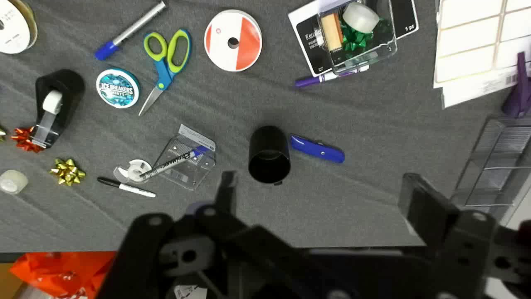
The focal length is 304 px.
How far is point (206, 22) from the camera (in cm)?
53.2
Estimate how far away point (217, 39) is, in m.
0.538
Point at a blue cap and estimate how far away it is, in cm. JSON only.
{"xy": [200, 150], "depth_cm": 64.8}
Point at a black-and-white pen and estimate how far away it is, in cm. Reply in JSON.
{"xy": [129, 189], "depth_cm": 73.3}
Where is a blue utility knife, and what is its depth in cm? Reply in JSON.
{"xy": [317, 148], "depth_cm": 66.7}
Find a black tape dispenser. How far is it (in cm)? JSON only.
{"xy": [65, 95], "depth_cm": 54.5}
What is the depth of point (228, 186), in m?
0.137
